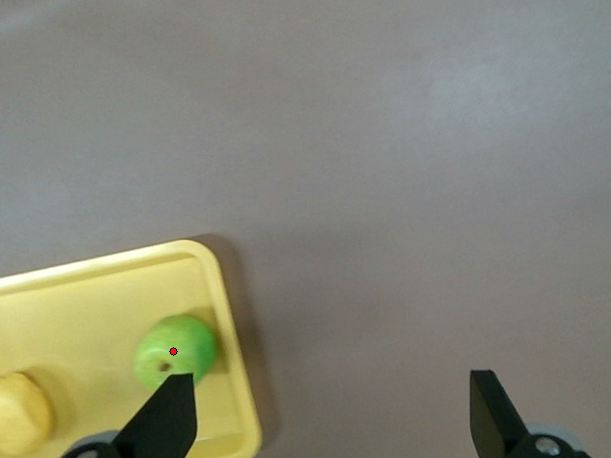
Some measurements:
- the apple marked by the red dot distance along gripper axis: 29.7cm
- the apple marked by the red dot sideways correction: left by 17.9cm
